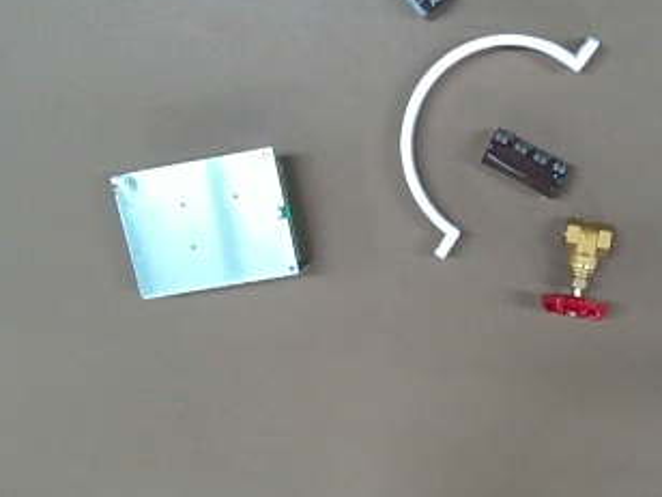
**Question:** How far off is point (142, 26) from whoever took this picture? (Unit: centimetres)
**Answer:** 67.0

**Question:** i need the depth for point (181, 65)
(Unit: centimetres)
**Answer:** 67.0

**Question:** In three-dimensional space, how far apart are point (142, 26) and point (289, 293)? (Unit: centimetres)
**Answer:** 23.7

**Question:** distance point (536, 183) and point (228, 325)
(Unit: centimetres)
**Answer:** 27.7

